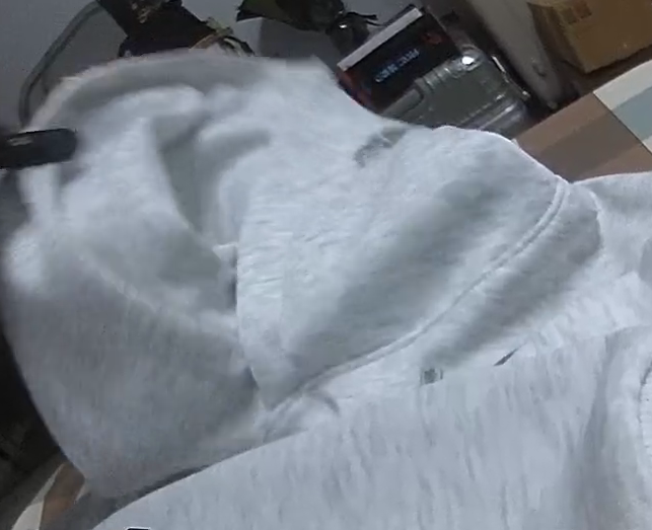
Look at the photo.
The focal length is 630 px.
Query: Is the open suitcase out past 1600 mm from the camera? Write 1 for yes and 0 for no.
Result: This photo doesn't show any open suitcase.
Query: Where in the image can you see a brown cardboard box?
Result: (599, 18)
Query: Out of the point at (509, 168) and the point at (603, 36), which is closer in?
Result: The point at (509, 168) sits closer.
